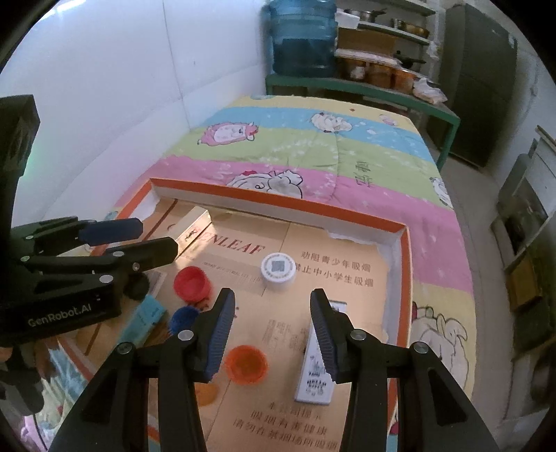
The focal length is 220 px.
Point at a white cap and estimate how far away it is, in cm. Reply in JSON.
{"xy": [277, 267], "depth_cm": 17.1}
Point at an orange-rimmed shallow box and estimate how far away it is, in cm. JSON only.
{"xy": [348, 253], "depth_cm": 19.0}
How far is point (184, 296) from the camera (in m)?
0.161
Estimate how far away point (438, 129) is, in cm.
129.7
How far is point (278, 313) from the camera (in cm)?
15.9
